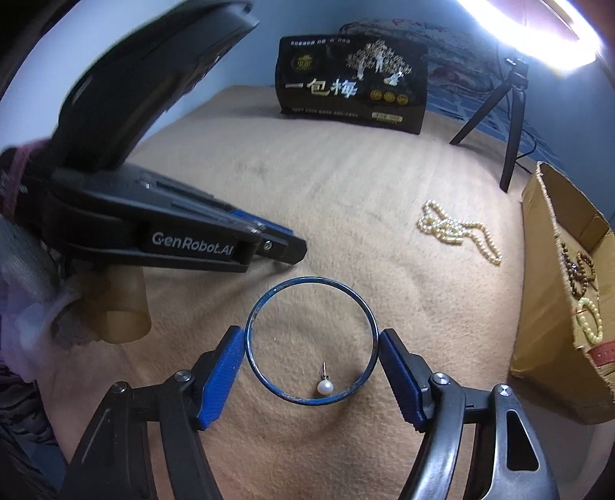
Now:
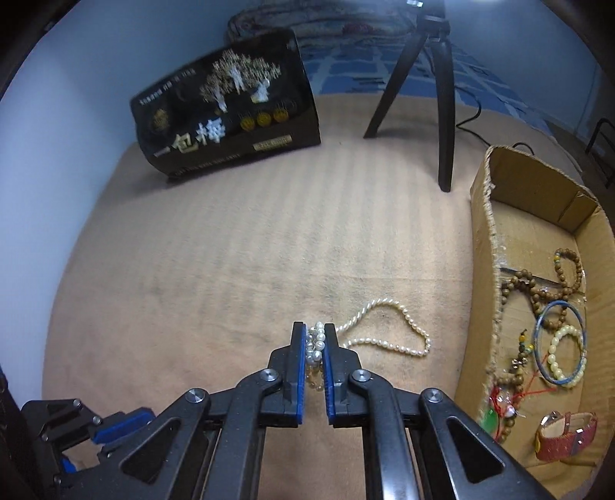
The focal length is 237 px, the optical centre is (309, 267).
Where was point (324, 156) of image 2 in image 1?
[422, 142]
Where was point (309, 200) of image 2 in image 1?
[413, 157]
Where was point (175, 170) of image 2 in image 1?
[294, 106]
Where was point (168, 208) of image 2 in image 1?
[281, 128]
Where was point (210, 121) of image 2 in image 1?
[346, 81]
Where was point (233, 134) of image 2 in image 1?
[360, 98]
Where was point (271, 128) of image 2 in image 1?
[390, 106]
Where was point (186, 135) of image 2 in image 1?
[323, 82]
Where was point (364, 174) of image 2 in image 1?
[451, 159]
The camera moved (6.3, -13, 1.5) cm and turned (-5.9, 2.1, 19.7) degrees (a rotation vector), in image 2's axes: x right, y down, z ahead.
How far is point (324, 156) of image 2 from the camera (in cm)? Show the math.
In image 1: (422, 142)
Lens distortion: too large to triangulate
Depth ≈ 25.0 cm
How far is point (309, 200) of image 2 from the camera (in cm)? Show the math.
In image 1: (413, 157)
Lens distortion: too large to triangulate
Depth ≈ 22.2 cm
